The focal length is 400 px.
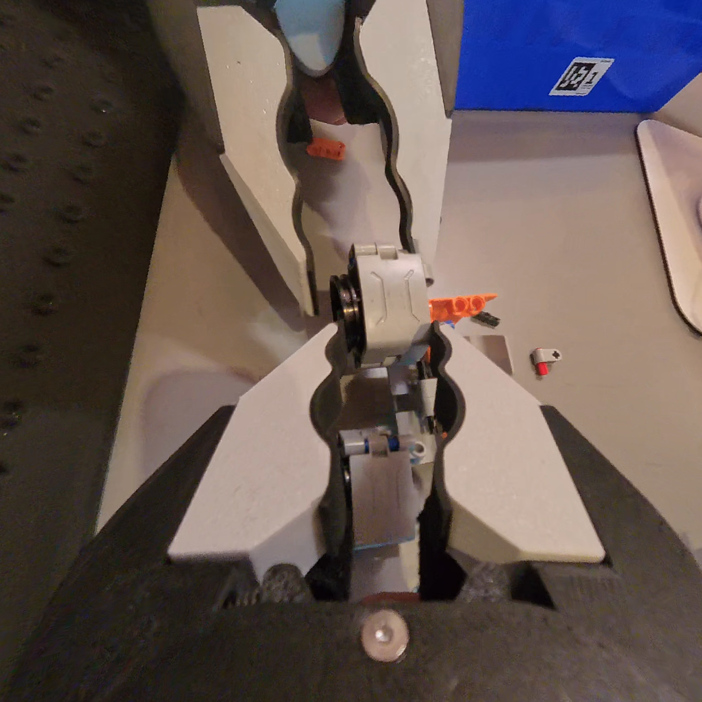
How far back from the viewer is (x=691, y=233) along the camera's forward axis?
11.49 inches

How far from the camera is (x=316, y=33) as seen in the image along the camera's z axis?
0.156 m

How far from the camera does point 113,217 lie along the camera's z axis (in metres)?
0.190

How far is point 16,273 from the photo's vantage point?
0.552ft

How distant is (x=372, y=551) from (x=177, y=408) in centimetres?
10.4

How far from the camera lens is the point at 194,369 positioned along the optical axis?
186 millimetres

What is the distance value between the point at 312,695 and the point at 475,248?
243mm

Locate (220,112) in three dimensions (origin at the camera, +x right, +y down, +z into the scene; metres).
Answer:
(-0.041, -0.079, 0.138)

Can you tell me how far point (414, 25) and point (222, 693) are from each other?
0.174 metres

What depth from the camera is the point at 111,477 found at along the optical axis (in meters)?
0.164

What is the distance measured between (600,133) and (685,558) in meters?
0.384

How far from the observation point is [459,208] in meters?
0.258

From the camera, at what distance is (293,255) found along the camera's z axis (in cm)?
15.1

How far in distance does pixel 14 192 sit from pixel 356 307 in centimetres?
15.4

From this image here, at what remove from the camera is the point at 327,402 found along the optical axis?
0.102 metres

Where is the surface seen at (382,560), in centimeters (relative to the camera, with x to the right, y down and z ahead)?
(1.5, 9.1, 16.7)

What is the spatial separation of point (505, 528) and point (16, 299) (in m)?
0.188

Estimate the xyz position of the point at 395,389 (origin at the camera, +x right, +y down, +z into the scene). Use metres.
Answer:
(0.021, 0.017, 0.174)
